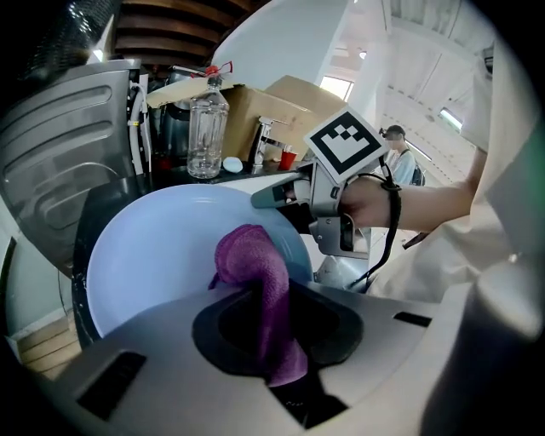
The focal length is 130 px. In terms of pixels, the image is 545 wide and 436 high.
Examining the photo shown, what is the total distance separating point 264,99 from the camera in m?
0.325

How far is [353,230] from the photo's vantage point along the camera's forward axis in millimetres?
137

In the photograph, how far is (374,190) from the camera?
0.123 m

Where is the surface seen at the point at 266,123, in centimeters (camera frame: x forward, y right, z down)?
(36.8, -2.3, -30.8)

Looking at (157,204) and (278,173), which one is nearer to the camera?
(157,204)

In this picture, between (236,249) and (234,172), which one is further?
(234,172)

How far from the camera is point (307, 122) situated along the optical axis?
52.1 centimetres

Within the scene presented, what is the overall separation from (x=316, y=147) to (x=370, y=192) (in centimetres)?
8.0

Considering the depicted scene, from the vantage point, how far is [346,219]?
5.53 inches

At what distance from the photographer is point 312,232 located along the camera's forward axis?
6.24 inches

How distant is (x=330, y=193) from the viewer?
119 mm

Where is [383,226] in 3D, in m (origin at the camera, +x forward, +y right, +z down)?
(0.130, 0.136, 0.011)

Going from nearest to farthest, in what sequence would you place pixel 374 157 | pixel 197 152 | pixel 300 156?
1. pixel 374 157
2. pixel 197 152
3. pixel 300 156

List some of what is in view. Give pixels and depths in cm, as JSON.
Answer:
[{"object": "cloth", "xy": [255, 272], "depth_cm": 9.2}]

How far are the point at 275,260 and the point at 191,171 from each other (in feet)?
0.995

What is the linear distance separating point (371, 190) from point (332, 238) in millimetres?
72

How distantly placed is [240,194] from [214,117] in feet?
0.584

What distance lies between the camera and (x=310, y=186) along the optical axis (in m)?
0.146
